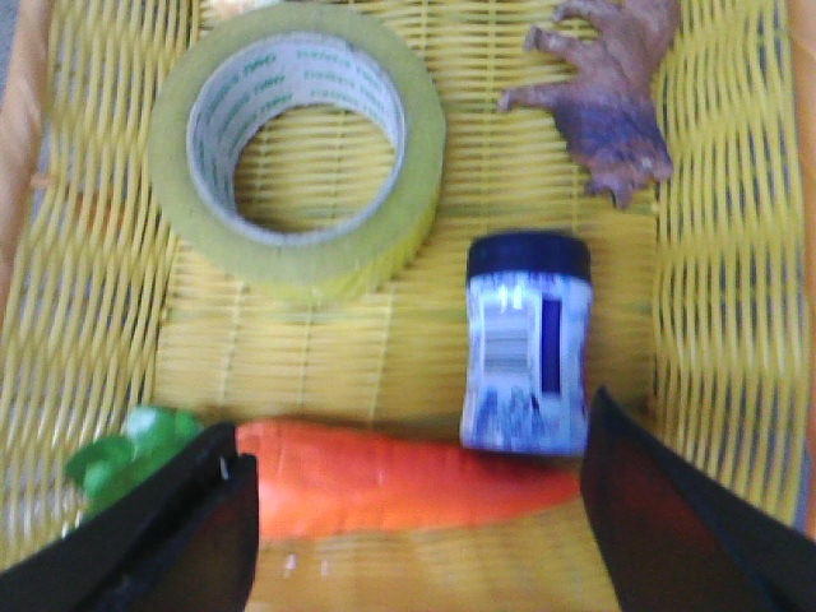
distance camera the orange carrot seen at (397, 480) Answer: Looks like 23 cm.
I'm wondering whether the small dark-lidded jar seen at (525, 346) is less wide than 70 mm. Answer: yep
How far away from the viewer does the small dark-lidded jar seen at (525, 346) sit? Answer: Estimated at 22 cm.
